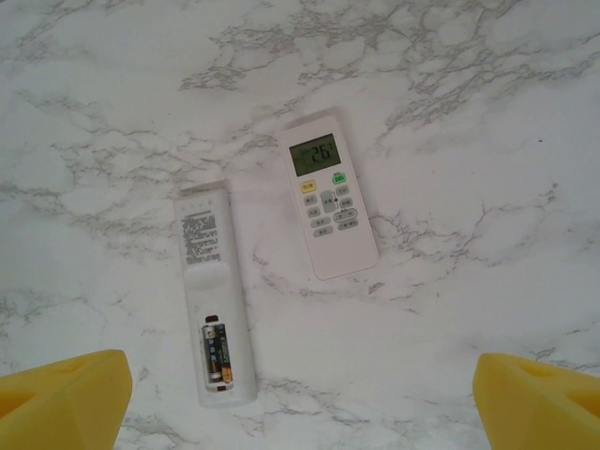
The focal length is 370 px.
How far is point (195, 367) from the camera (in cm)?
30.9
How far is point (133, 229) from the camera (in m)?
0.351
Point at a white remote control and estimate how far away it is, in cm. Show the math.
Position in the image: (214, 291)
Opposite edges: (186, 299), (242, 292)
Apparent size = √((242 − 186)² + (299 − 292)²) = 56 px
True size ≈ 4.9 cm
Distance from the camera = focal length × true size ÷ apparent size = 370 × 4.9 ÷ 56 = 32.4 cm
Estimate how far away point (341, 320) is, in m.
0.303
